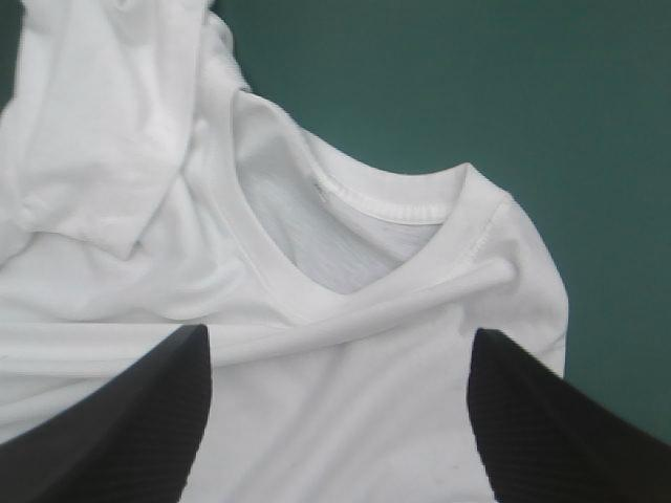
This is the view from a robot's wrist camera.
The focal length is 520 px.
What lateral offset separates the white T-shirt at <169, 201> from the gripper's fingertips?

left: 98 millimetres

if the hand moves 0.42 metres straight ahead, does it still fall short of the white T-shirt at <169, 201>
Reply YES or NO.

NO

